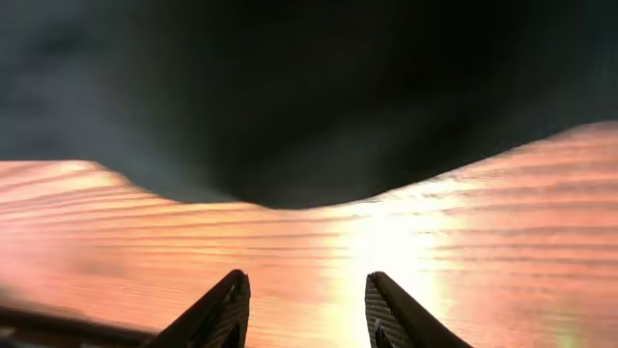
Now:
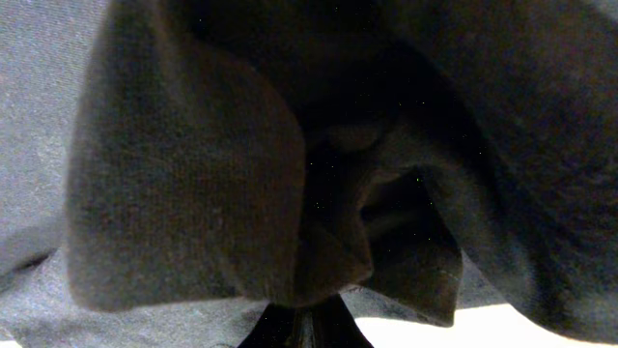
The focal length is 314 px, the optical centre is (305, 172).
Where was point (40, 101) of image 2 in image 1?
out of view
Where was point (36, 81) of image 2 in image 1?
out of view
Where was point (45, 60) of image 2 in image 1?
out of view
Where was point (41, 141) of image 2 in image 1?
out of view
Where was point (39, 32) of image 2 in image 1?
out of view
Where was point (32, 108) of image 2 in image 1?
out of view
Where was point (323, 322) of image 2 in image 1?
on the gripper
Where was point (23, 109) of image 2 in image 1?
out of view
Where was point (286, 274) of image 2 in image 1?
moved
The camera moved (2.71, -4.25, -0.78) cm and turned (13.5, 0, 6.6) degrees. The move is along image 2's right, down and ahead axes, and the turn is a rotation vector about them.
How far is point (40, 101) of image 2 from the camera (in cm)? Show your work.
Match in image 1: out of view, so can't triangulate
Estimated depth ~ 10.3 cm
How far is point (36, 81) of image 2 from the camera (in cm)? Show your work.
Match in image 1: out of view, so can't triangulate
Estimated depth ~ 9.9 cm
